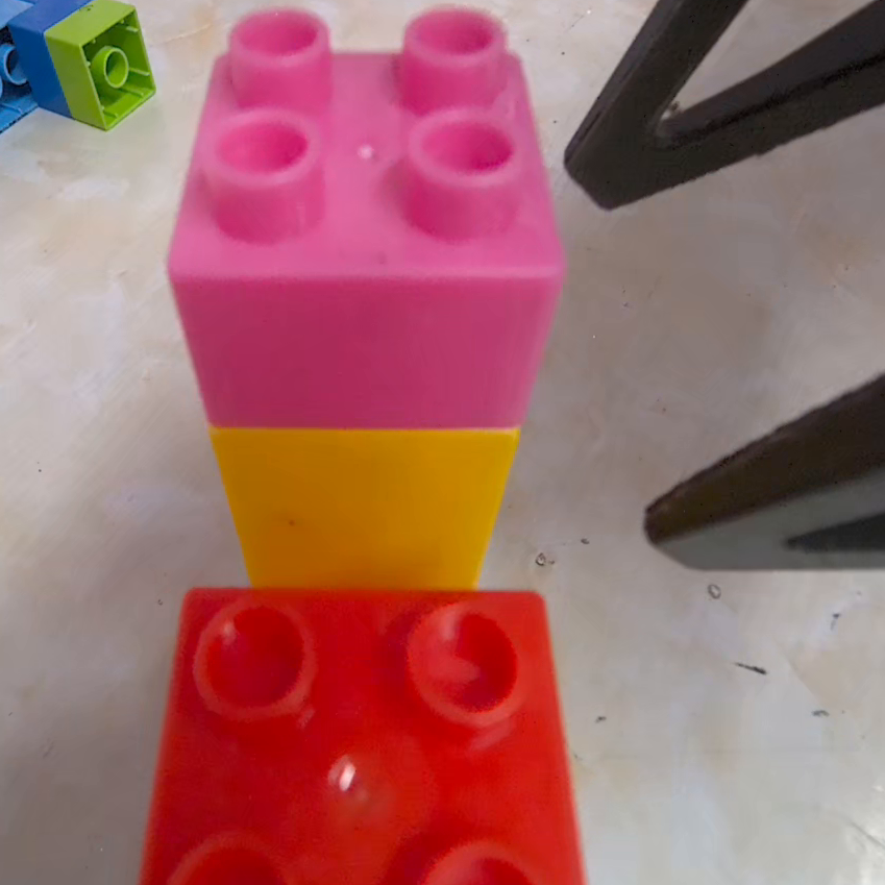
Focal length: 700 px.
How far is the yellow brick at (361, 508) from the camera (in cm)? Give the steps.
Physical size ~ 3.1 cm
Edges: (231, 508), (499, 509)
Size in the image = sqrt((499 - 231)**2 + (509 - 508)**2) = 268 px
Depth = focal length * physical size / size in the image = 700 * 3.1 / 268 = 8.1 cm
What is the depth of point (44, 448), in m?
0.194
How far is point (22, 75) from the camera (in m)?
0.284
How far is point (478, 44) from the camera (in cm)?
6.8
